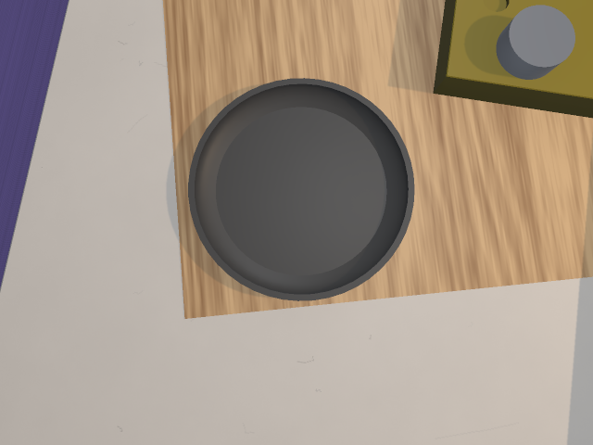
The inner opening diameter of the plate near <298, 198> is 12.7 centimeters.
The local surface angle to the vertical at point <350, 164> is 90 deg.
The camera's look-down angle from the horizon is 83 deg.
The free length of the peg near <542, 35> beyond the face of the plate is 1.5 centimeters.
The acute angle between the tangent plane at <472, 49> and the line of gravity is 90 deg.
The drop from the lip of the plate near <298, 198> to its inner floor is 1.0 centimeters.
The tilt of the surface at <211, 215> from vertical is 62 deg.
